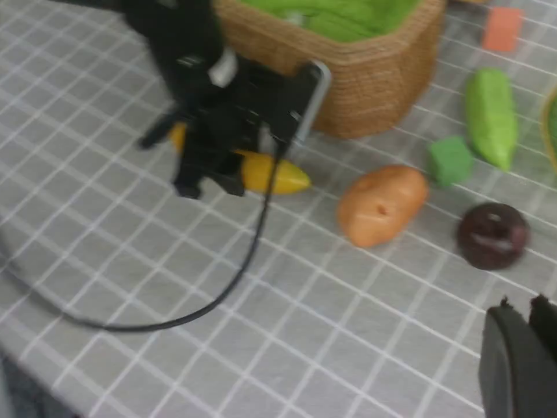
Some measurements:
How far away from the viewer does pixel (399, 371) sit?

roughly 17.5 inches

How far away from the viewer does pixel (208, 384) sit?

roughly 18.4 inches

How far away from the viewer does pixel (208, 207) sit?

roughly 22.5 inches

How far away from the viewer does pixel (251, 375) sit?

roughly 18.3 inches

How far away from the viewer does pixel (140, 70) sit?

roughly 27.9 inches

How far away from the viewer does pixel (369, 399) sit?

roughly 17.2 inches

